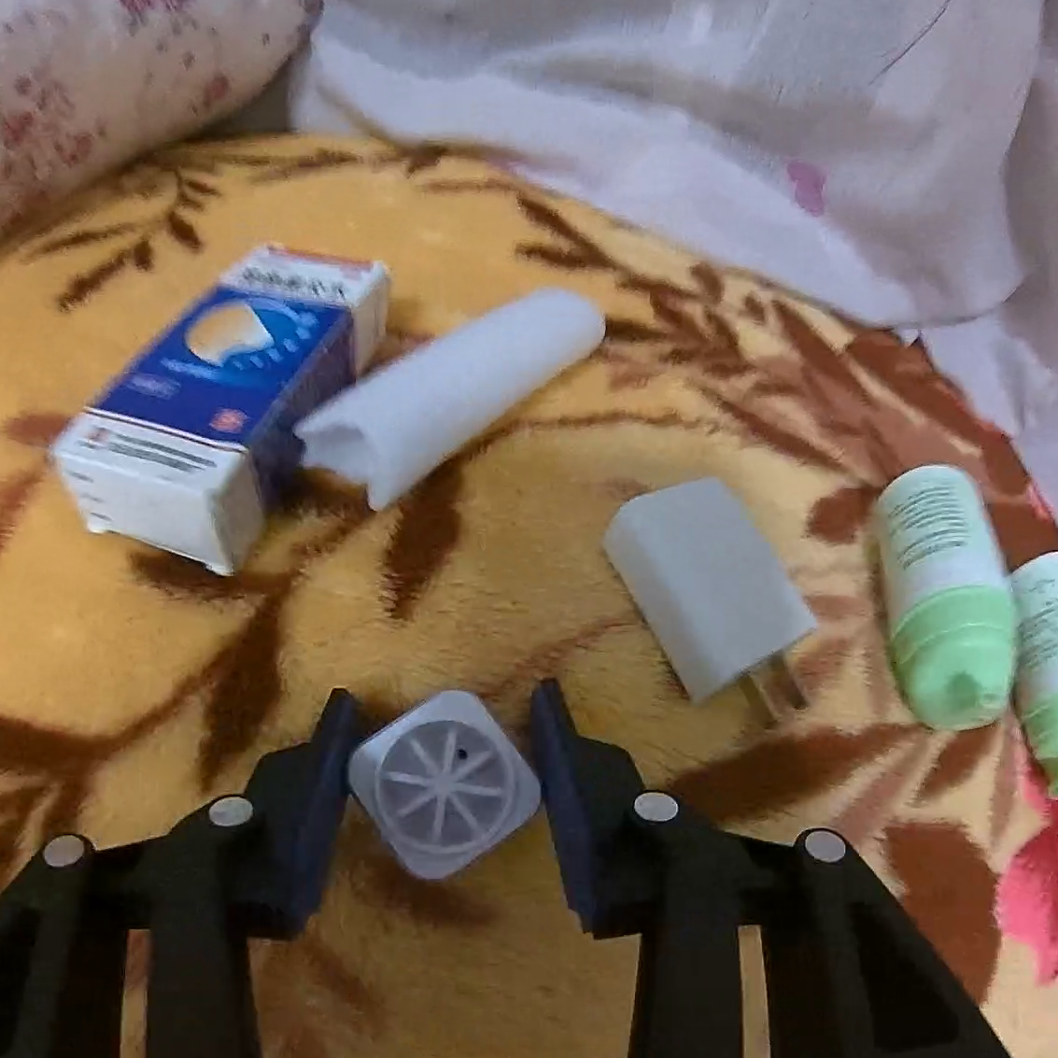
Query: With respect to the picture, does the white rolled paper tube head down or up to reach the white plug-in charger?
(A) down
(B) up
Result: A
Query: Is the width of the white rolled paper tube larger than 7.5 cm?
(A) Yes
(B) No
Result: B
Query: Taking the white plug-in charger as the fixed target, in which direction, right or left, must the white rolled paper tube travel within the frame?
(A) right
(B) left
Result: A
